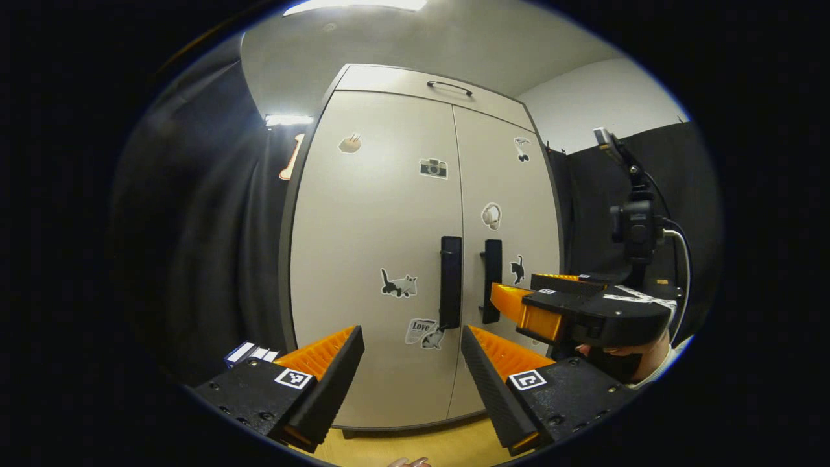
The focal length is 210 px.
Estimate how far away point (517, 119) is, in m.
0.411
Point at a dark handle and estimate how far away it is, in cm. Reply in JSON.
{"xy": [450, 242], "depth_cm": 26.9}
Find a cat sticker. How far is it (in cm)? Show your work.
Location: (402, 287)
Endpoints: (382, 281), (416, 289)
Span in pixels = √((416 - 382)² + (289 - 281)²) = 35 px
Actual span ≈ 5.0 cm
Distance from the camera = focal length × actual span / span in pixels = 210 × 5.0 / 35 = 30.0 cm
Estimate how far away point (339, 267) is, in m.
0.261
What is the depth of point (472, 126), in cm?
36.1
